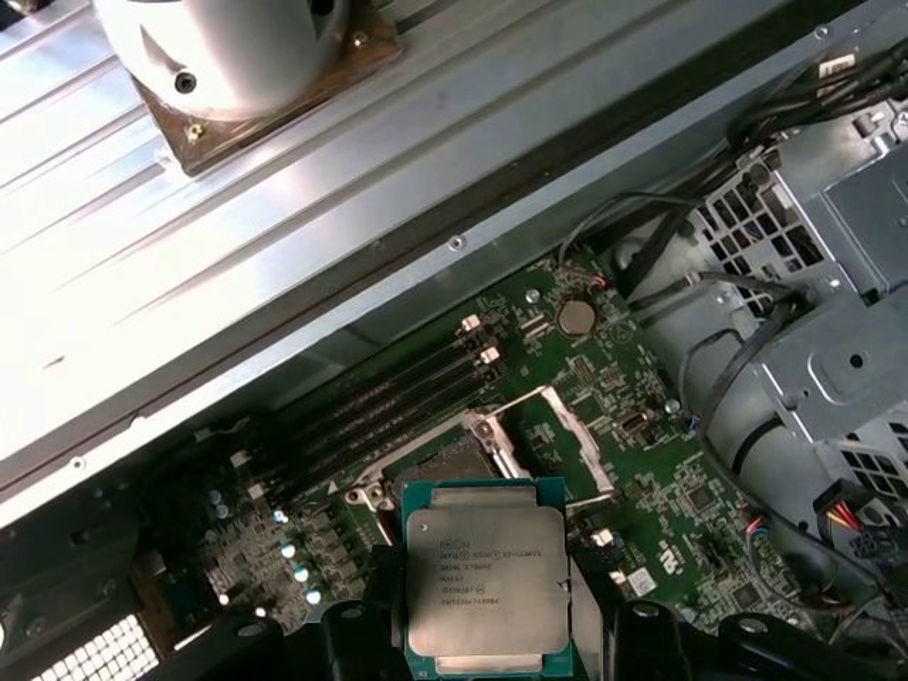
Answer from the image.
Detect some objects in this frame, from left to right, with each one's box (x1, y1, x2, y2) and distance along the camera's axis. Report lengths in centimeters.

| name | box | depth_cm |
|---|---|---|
| silver metal cylinder | [95, 0, 349, 121] | 29.9 |
| green computer motherboard | [157, 260, 812, 631] | 32.3 |
| metal CPU socket | [406, 487, 570, 672] | 14.4 |
| black cable | [558, 192, 702, 270] | 29.8 |
| black cable | [630, 271, 793, 311] | 29.5 |
| black cable | [677, 328, 745, 413] | 33.2 |
| black cable | [731, 414, 785, 475] | 32.0 |
| black cable | [816, 514, 836, 548] | 28.9 |
| black cable | [850, 616, 908, 663] | 29.8 |

